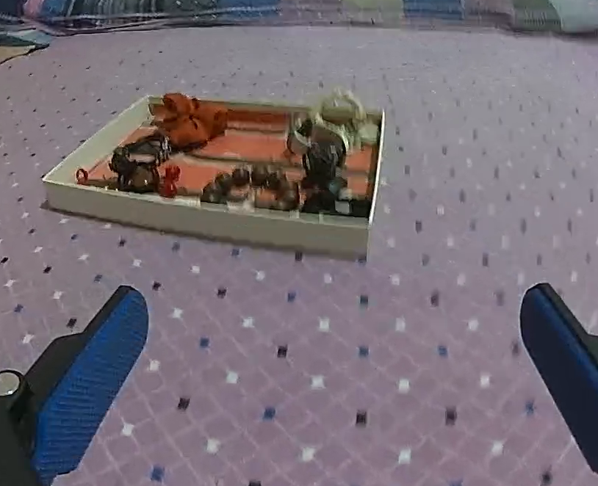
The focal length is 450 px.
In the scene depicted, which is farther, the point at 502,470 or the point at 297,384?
the point at 297,384

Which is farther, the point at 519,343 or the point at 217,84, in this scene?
the point at 217,84

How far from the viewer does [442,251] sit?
14.88 inches

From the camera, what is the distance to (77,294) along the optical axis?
33.5 centimetres

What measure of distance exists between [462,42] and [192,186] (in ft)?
2.63

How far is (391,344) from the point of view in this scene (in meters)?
0.30

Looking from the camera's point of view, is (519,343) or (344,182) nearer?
(519,343)

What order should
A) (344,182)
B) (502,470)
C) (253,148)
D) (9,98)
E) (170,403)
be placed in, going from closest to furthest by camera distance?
(502,470), (170,403), (344,182), (253,148), (9,98)

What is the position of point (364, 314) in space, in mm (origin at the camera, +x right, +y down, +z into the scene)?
(46, 52, 323)

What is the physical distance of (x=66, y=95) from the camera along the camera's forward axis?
70.2 cm

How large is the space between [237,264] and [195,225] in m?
0.06

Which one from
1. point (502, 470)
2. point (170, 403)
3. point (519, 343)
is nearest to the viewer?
point (502, 470)

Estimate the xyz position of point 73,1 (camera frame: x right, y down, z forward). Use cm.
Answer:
(-70.5, -69.5, 111.0)

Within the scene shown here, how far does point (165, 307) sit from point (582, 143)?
562 mm

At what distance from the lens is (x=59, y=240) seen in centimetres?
38.9

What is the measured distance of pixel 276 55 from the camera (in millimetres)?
836

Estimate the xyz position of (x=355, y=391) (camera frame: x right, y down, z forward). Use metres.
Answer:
(0.034, 0.093, 0.271)

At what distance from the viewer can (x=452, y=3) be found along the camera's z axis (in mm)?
1040

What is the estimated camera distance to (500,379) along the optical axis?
26.8 cm

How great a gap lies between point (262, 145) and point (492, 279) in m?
0.32

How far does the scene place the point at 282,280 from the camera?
0.36m

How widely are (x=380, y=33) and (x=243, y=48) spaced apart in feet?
1.14

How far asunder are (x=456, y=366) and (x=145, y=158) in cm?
40.7
